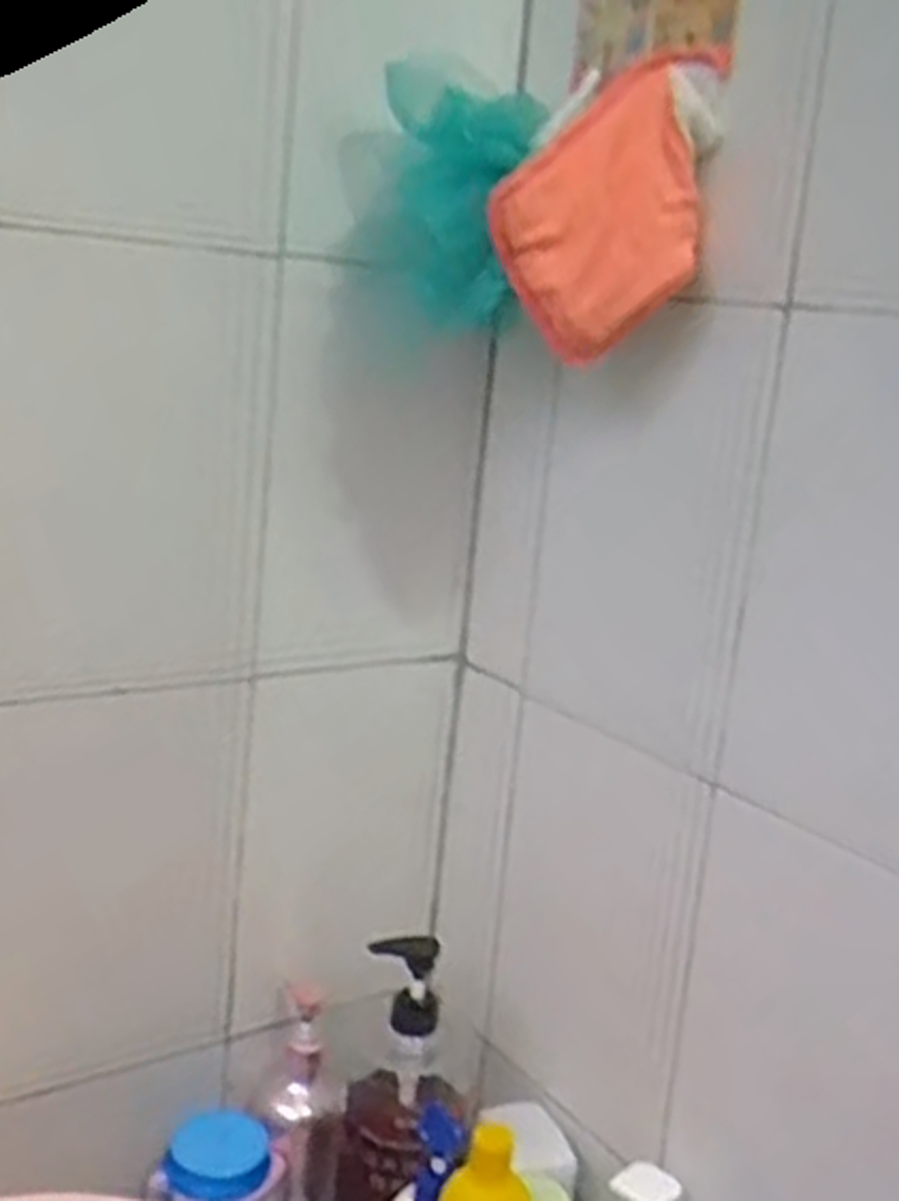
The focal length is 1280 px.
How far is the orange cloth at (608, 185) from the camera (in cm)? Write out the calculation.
Edge pixels: (503, 272), (731, 59)
Actual size ~ 19.7 cm
Size in the image = sqrt((731 - 503)**2 + (272 - 59)**2) = 312 px
Depth = focal length * actual size / size in the image = 1280 * 19.7 / 312 = 80.8 cm
